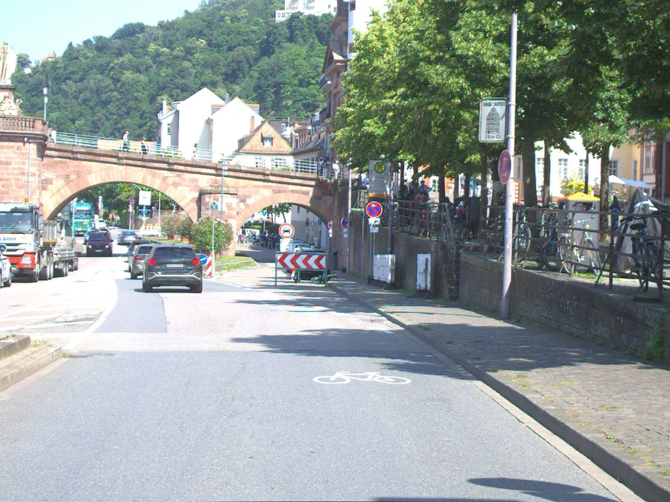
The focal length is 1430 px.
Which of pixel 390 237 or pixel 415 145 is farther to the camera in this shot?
pixel 390 237

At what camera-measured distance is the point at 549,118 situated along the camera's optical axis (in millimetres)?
29251

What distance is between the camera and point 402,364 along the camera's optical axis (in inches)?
672

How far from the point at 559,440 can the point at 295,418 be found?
2217mm

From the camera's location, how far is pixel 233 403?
12704 millimetres

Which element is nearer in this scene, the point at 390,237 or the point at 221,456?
the point at 221,456

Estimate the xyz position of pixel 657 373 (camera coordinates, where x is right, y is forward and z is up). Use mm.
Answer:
(3327, 14885, -1261)

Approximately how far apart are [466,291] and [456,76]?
690cm

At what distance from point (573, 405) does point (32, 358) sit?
668cm

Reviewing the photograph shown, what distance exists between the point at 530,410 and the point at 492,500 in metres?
4.69

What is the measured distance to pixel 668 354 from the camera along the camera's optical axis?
15825mm

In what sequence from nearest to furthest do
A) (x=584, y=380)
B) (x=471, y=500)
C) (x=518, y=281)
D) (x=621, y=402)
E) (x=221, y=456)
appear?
(x=471, y=500) < (x=221, y=456) < (x=621, y=402) < (x=584, y=380) < (x=518, y=281)

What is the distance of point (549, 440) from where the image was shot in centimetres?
1080

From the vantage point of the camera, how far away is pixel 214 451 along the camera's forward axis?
984 cm

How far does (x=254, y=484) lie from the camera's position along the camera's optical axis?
8818 millimetres

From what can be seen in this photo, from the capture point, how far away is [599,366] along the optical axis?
625 inches

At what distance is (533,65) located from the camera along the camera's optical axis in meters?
27.1

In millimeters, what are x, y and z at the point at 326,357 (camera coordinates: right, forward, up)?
(-110, 17952, -1329)

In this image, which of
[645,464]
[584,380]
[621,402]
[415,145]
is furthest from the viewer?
[415,145]

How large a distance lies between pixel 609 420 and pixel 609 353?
6812mm

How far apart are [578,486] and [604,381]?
18.2 feet

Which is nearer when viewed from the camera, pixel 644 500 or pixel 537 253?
pixel 644 500

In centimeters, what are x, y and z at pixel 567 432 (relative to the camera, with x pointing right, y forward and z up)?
(177, 1099, -138)
